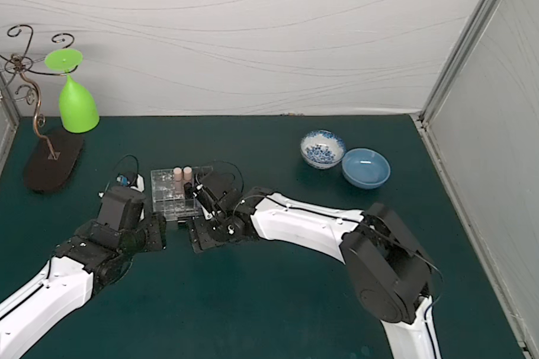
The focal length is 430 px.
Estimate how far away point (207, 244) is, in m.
0.865
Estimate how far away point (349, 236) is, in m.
0.549
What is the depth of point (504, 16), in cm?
98.1
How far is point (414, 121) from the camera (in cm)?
125.5
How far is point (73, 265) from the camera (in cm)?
58.1
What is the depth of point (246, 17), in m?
1.041
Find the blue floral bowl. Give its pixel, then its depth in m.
(321, 149), 1.146 m
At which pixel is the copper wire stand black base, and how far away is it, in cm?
(52, 162), 111.4 cm
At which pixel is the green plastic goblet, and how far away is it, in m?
(79, 114), 0.938 m
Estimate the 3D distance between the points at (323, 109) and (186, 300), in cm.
67.8
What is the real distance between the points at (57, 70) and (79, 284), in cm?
47.7
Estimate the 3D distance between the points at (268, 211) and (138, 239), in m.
0.223
